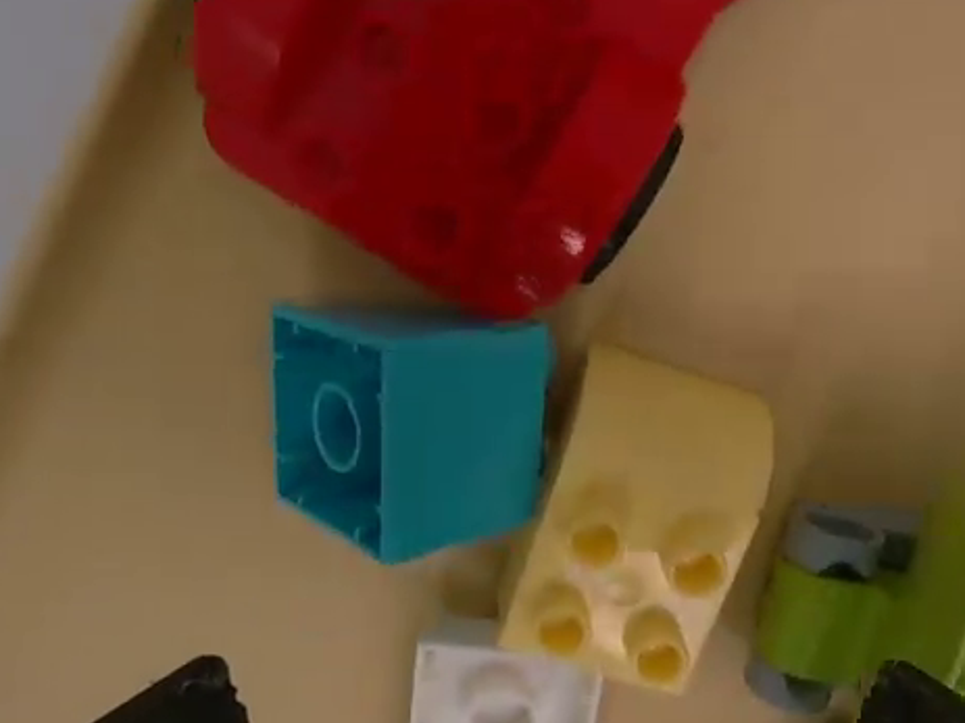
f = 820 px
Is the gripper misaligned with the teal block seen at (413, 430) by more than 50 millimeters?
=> no
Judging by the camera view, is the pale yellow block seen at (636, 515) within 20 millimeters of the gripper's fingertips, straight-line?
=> no
